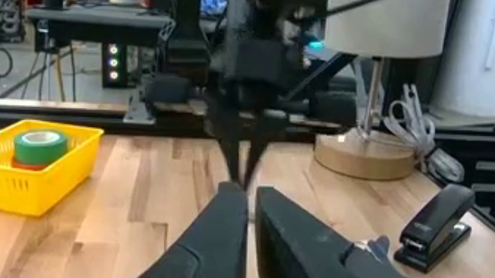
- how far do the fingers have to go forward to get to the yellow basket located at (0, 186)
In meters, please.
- 0.32 metres
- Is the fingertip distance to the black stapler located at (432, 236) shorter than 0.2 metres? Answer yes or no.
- No
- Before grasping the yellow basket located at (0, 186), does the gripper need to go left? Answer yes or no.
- Yes
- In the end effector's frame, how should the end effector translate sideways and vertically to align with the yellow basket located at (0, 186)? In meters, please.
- Left 0.22 metres, down 0.16 metres
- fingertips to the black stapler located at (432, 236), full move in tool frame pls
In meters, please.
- Right 0.19 metres, down 0.18 metres, forward 0.27 metres
